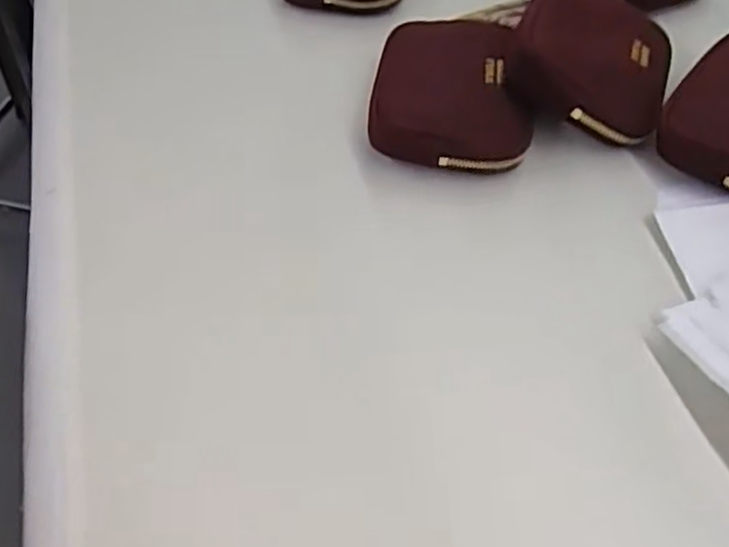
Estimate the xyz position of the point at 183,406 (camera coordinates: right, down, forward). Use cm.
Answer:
(-11.0, 8.0, 46.6)

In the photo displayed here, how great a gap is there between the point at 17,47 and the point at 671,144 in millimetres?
1022

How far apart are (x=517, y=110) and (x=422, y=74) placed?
0.06 metres

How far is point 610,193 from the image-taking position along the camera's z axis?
38.4 centimetres

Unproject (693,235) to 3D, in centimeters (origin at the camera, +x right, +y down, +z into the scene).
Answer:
(14.7, -1.8, 36.3)

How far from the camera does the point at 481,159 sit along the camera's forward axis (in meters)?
0.38

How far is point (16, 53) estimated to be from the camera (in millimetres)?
1124

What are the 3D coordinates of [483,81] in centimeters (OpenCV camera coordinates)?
(6.1, -10.1, 40.4)

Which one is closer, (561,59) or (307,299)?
(561,59)

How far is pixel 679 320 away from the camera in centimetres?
33.1

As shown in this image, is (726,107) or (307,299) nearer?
(726,107)

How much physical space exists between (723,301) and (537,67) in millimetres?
142

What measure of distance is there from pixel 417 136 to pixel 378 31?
0.405ft

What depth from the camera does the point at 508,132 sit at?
38.7 cm

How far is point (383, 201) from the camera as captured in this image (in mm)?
416

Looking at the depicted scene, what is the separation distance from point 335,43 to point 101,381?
0.26 meters

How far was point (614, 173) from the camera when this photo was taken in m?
0.40

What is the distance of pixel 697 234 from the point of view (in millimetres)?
364

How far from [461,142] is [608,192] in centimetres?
7.4

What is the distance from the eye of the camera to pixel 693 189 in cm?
38.5
